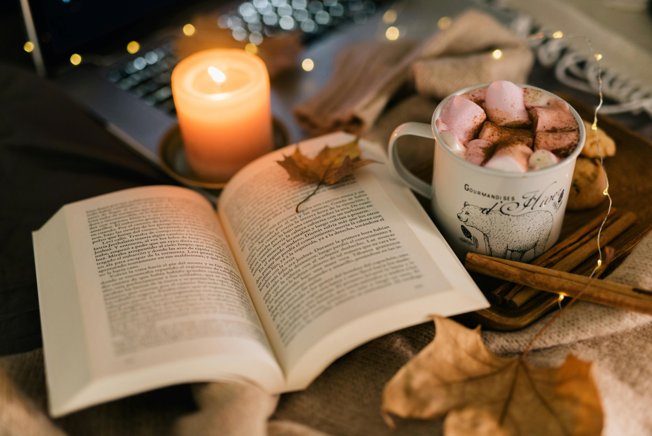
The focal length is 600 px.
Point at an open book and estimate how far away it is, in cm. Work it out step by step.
Position in the image: (235, 280)
Edge pixels: (43, 312), (447, 247)
Size in pixels = √((447 − 43)² + (312 − 247)²) = 409 px
Physical size ≈ 22.8 cm
Depth = focal length × physical size / size in pixels = 600 × 22.8 / 409 = 33.4 cm
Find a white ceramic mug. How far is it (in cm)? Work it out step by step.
Position in the image: (491, 197)
Edge pixels: (389, 158), (560, 222)
Size in pixels = √((560 − 389)² + (222 − 158)²) = 183 px
Physical size ≈ 10.2 cm
Depth = focal length × physical size / size in pixels = 600 × 10.2 / 183 = 33.4 cm
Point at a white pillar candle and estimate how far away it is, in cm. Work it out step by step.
Position in the image: (223, 110)
Edge pixels: (219, 49), (225, 181)
Size in pixels = √((225 − 219)² + (181 − 49)²) = 132 px
Physical size ≈ 9.4 cm
Depth = focal length × physical size / size in pixels = 600 × 9.4 / 132 = 42.7 cm
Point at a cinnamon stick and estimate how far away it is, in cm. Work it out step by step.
Position in the image: (577, 256)
Edge pixels: (510, 306), (635, 215)
Size in pixels = √((635 − 510)² + (306 − 215)²) = 155 px
Physical size ≈ 9.2 cm
Depth = focal length × physical size / size in pixels = 600 × 9.2 / 155 = 35.6 cm
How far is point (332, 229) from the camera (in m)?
0.353
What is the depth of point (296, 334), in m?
0.316
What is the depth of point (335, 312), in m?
0.311
